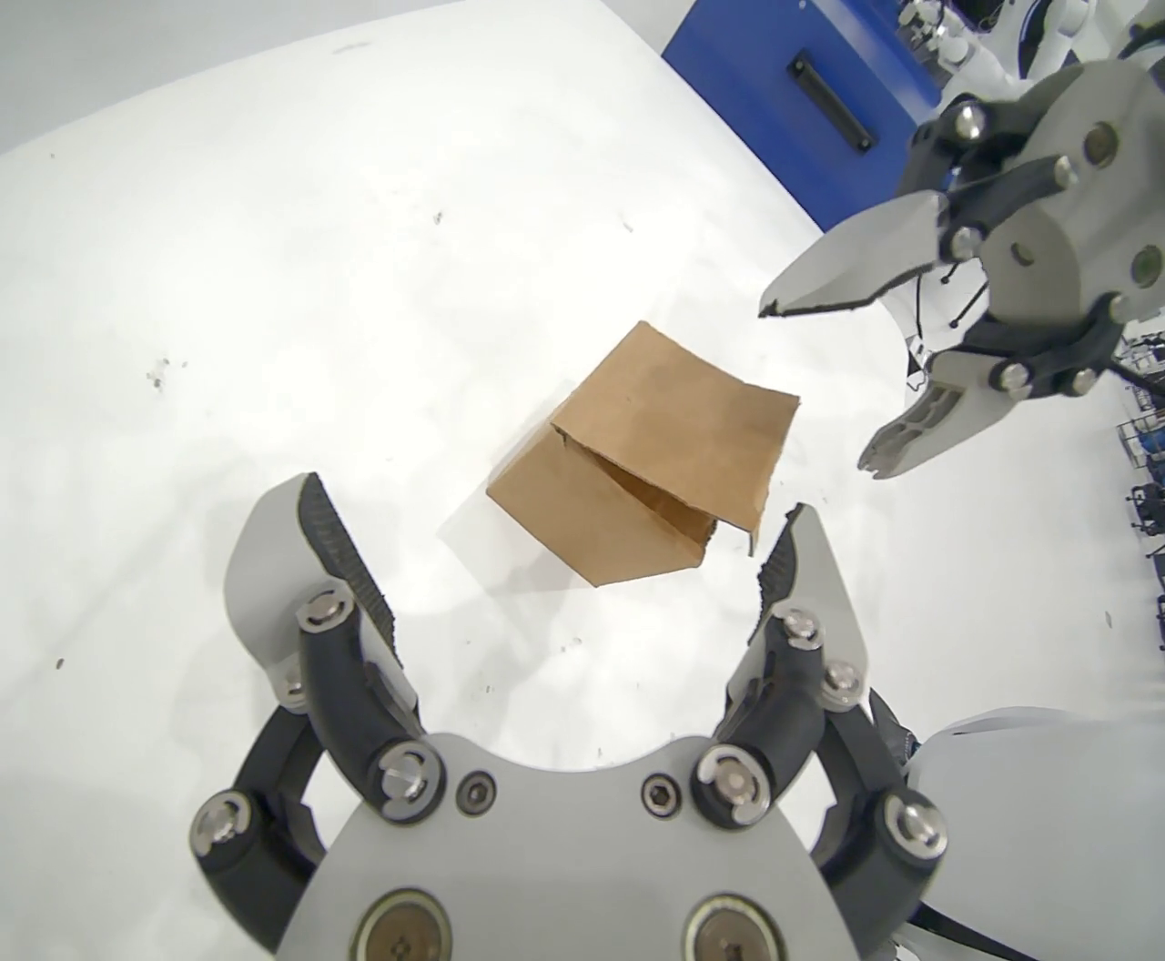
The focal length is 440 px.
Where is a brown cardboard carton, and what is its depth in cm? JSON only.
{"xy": [661, 449], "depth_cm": 15.7}
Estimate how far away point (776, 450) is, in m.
0.162
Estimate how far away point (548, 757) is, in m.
0.201
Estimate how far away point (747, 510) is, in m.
0.144
